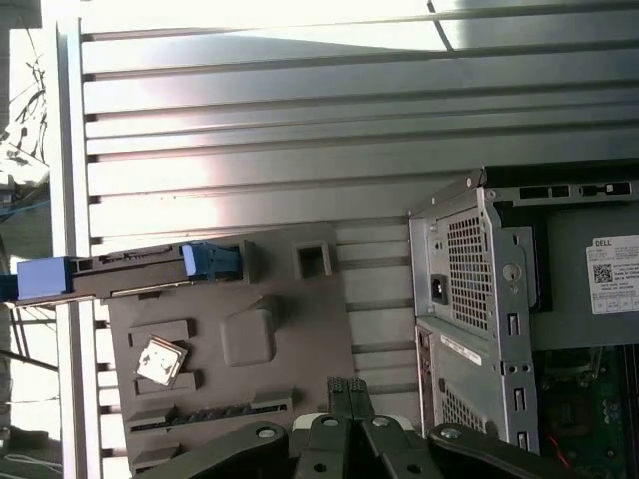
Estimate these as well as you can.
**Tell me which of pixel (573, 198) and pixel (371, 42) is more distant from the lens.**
pixel (371, 42)

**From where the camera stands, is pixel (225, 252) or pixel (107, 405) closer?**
pixel (225, 252)

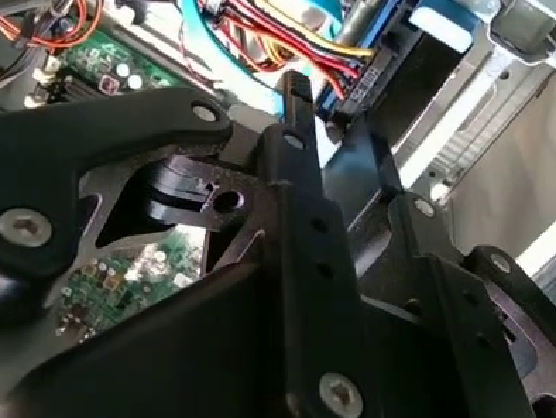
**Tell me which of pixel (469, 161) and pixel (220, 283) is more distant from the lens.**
pixel (469, 161)

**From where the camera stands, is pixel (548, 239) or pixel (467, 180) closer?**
pixel (548, 239)

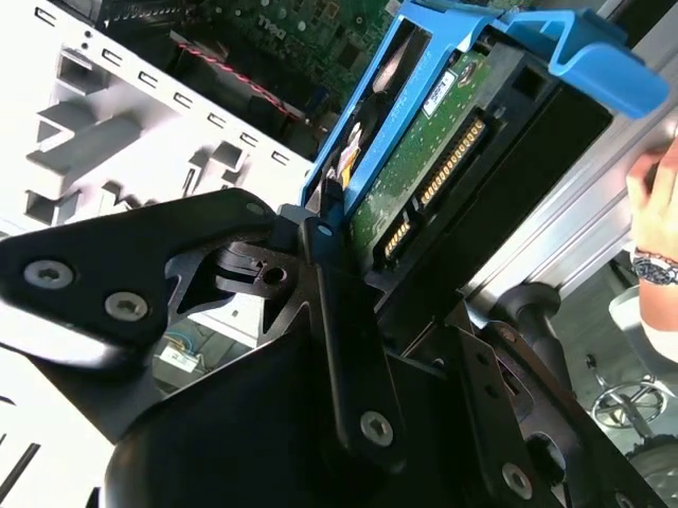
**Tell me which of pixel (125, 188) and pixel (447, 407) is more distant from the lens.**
pixel (125, 188)

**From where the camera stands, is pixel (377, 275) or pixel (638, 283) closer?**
pixel (377, 275)

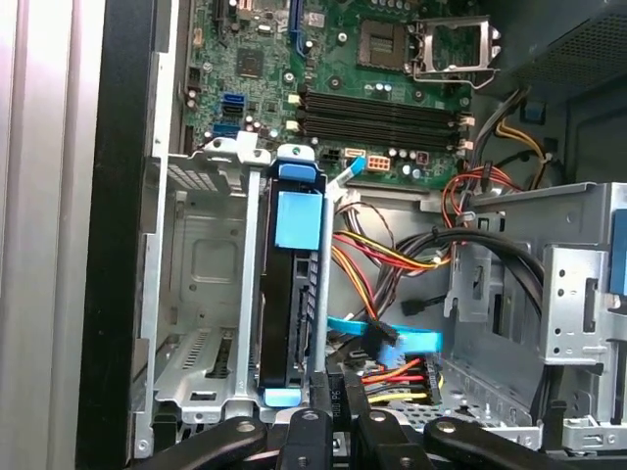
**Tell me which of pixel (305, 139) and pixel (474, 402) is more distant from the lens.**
pixel (305, 139)

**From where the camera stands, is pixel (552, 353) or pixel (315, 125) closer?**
pixel (552, 353)

